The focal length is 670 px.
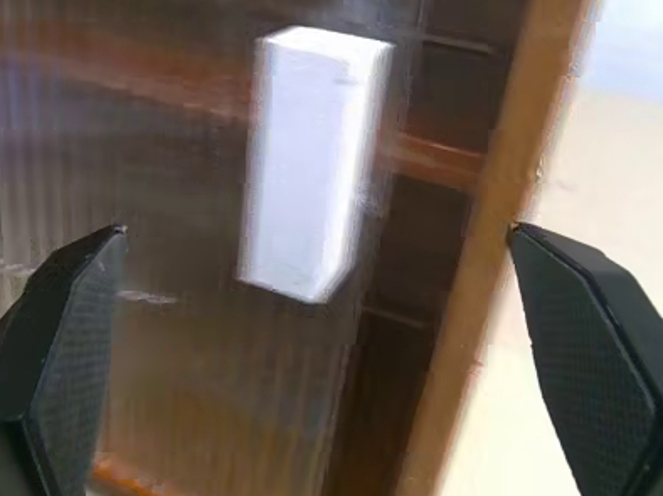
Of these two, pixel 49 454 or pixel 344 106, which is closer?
pixel 49 454

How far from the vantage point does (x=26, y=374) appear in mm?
70

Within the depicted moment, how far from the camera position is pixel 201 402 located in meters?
0.21

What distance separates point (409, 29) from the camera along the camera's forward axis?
145 mm

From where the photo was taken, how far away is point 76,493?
8.0cm

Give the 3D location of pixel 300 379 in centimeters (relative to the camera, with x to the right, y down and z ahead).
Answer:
(-0.9, 3.8, 19.5)

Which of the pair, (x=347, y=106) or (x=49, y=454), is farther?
(x=347, y=106)

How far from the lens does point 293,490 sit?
21.7 cm

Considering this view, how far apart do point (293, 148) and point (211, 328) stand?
72 millimetres

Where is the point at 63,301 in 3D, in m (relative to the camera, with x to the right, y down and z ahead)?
(-0.034, 0.007, 0.081)

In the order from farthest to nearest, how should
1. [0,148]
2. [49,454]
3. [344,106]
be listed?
1. [0,148]
2. [344,106]
3. [49,454]

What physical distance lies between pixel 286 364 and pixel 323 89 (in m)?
0.09

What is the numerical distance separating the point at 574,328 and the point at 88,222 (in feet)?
0.49

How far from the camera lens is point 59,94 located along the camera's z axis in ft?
0.60

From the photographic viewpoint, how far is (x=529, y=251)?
109 mm

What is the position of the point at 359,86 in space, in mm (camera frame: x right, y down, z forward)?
(6, -35, 142)

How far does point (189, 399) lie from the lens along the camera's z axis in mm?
214

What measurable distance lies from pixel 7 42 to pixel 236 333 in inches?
4.27

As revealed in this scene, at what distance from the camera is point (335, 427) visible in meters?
0.20

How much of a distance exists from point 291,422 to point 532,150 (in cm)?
10.9

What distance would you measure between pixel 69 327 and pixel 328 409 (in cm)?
12.6

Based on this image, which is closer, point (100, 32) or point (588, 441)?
point (588, 441)

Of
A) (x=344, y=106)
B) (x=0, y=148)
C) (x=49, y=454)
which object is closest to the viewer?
(x=49, y=454)
